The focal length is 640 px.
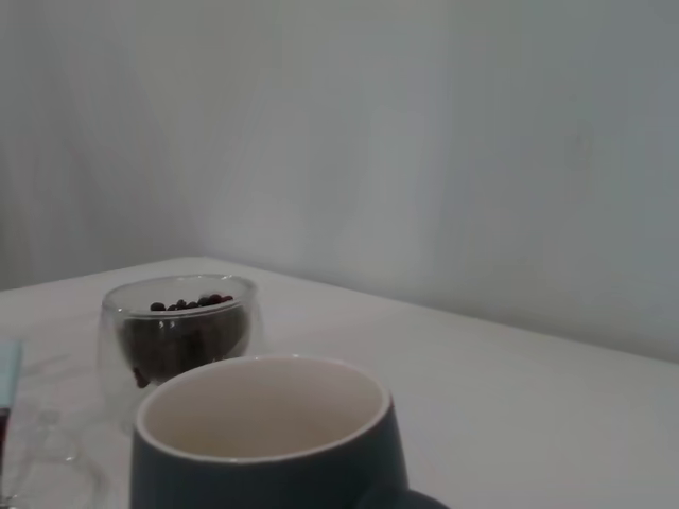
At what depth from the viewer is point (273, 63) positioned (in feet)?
2.148

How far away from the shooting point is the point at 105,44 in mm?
826

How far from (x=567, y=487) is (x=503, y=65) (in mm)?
321

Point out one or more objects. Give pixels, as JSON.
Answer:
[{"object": "gray cup", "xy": [265, 435]}, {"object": "glass", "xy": [180, 334]}]

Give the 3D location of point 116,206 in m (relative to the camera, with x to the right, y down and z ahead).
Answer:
(-0.324, -0.070, 0.909)

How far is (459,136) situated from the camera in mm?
546

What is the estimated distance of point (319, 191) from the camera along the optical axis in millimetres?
661

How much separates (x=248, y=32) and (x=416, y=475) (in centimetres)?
49.1

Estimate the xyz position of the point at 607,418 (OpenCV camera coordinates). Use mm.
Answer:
(160, 100, 398)

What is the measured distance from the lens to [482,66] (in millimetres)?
518

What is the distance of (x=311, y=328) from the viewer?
55.7 centimetres

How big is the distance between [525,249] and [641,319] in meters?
0.102

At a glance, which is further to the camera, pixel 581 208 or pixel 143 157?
pixel 143 157

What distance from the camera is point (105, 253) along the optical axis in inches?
37.74

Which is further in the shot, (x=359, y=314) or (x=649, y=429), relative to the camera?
(x=359, y=314)

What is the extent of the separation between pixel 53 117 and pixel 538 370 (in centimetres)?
79.9

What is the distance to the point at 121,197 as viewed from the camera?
893 mm

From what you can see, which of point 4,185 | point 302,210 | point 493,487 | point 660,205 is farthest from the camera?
point 4,185
